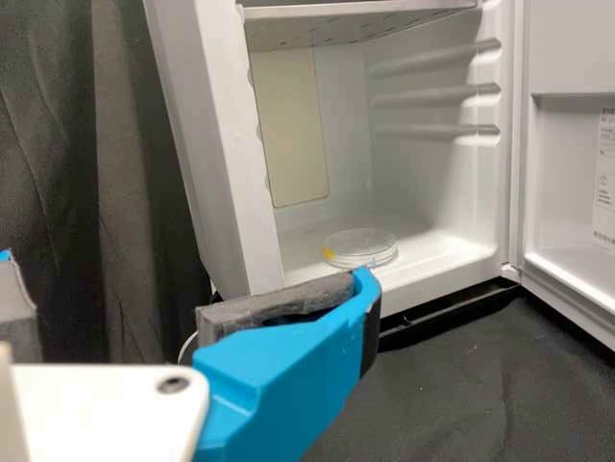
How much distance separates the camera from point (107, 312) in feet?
2.842
